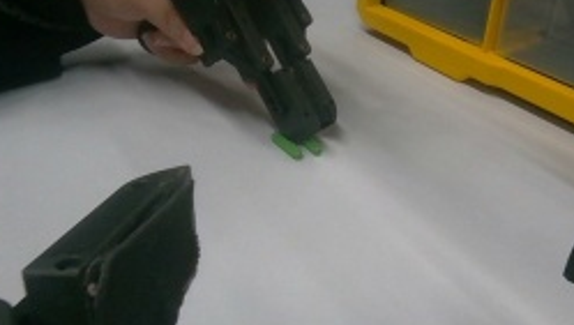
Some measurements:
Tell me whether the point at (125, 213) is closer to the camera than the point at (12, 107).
Yes
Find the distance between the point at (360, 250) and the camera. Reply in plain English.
That's 22.2 cm.
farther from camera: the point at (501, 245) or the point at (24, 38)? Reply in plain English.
The point at (24, 38), it's more distant.
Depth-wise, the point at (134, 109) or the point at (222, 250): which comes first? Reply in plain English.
The point at (222, 250) is the nearer one.
